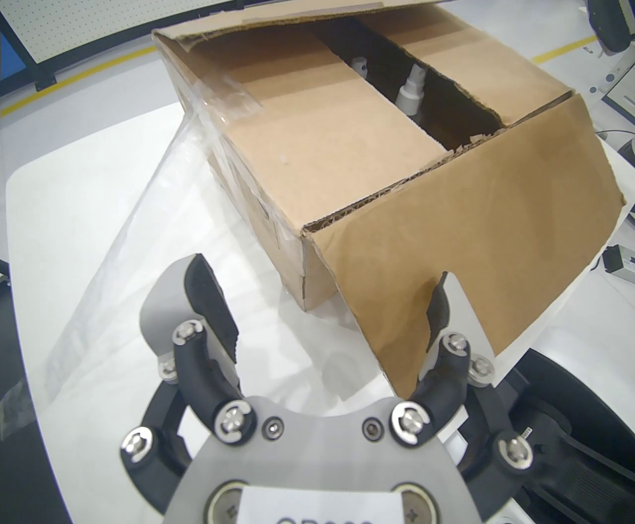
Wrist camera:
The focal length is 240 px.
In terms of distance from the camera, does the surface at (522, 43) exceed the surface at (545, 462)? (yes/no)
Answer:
yes
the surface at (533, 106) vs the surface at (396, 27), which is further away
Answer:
the surface at (396, 27)
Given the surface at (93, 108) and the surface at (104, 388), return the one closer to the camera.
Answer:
the surface at (104, 388)
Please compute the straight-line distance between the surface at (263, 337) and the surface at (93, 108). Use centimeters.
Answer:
~185.3 cm
